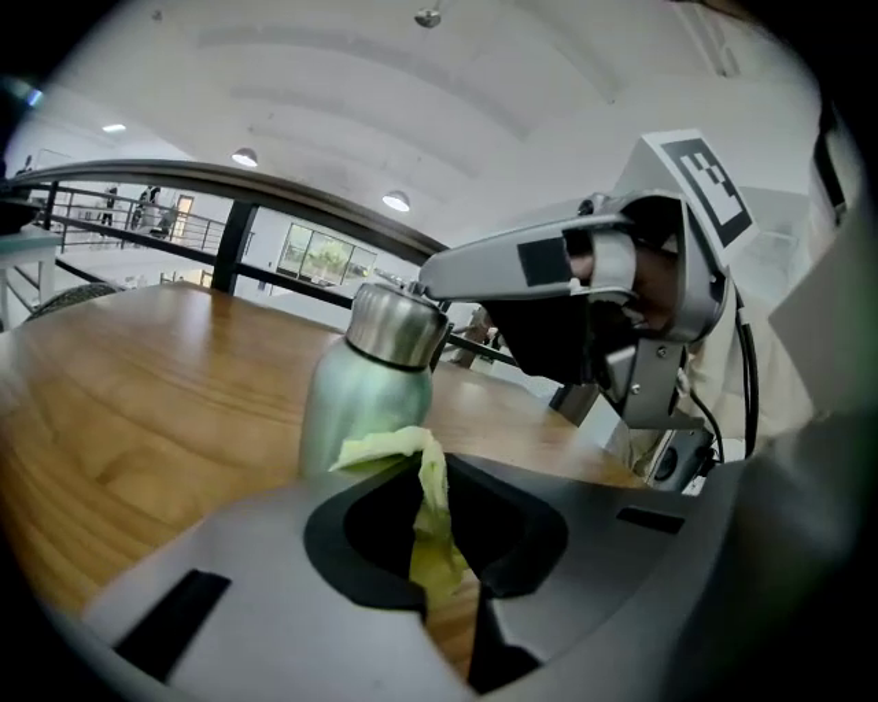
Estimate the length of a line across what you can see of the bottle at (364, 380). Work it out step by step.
True size ≈ 6.2 cm
Endpoints: (315, 370), (431, 394)
Apparent size = sqrt((431 - 315)^2 + (394 - 370)^2) = 118 px
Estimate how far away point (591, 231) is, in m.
0.07
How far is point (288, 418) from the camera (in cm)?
15.4
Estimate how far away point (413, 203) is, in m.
4.60
